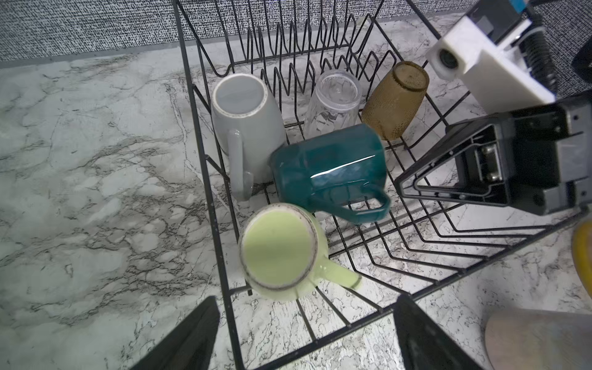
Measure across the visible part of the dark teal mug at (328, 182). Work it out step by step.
True span ≈ 10.2 cm
Opposite edges: (278, 196), (386, 167)
Span in the image = √((386 − 278)² + (196 − 167)²) = 112 px
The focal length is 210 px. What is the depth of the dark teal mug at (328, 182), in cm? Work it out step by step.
Depth = focal length × true span / span in the image = 210 × 10.2 / 112 = 19.1 cm
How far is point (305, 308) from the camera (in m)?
0.246
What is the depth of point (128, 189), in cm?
27.9
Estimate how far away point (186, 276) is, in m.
0.246
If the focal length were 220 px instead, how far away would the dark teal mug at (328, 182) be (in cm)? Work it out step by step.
Depth = focal length × true span / span in the image = 220 × 10.2 / 112 = 20.0 cm
